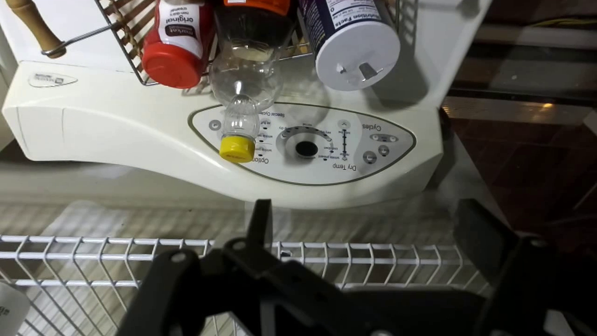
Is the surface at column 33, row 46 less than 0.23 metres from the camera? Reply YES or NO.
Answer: NO.
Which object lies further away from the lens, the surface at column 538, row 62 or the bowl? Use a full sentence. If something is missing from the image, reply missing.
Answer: missing
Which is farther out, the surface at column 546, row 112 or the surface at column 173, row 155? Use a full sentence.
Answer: Checking the surface at column 546, row 112 against the surface at column 173, row 155, the farther from the camera turns out to be the surface at column 546, row 112.
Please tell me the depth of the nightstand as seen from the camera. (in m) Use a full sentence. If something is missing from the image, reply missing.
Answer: missing
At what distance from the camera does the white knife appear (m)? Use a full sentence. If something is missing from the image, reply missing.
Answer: missing
